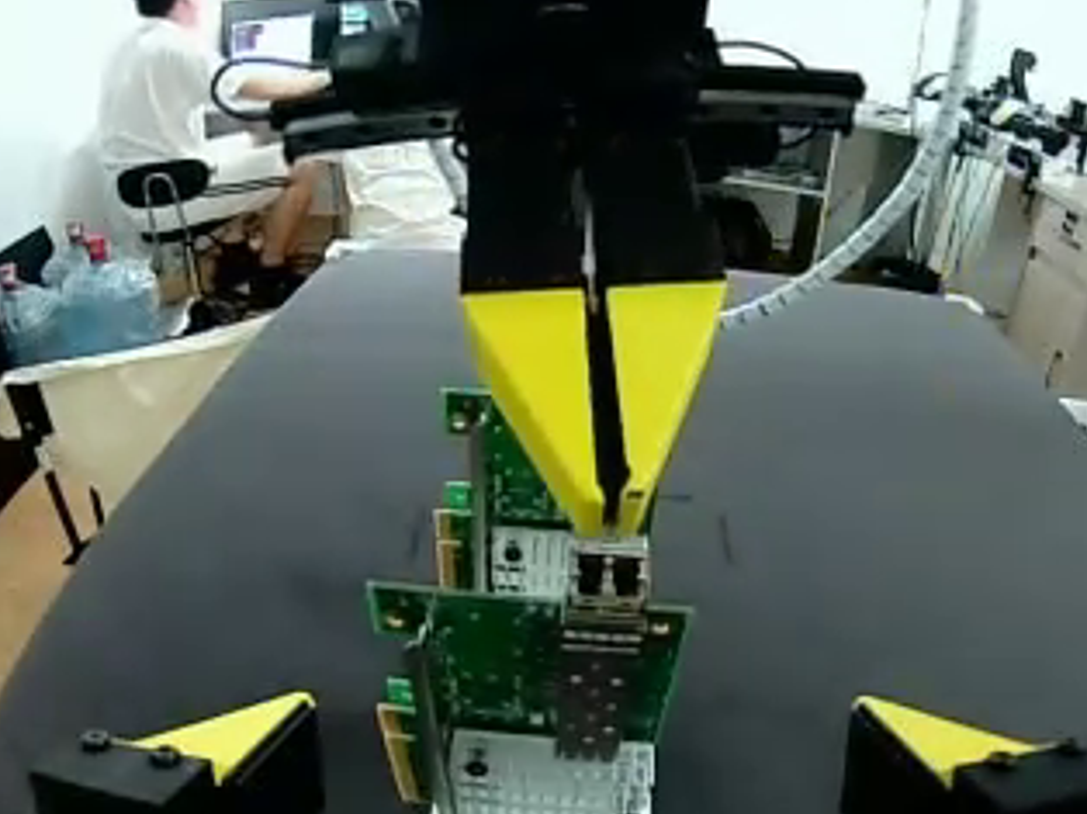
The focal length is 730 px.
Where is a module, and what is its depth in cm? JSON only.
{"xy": [527, 701], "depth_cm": 15.7}
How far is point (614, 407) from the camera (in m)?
0.120
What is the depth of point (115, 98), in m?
1.701
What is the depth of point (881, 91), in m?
2.567
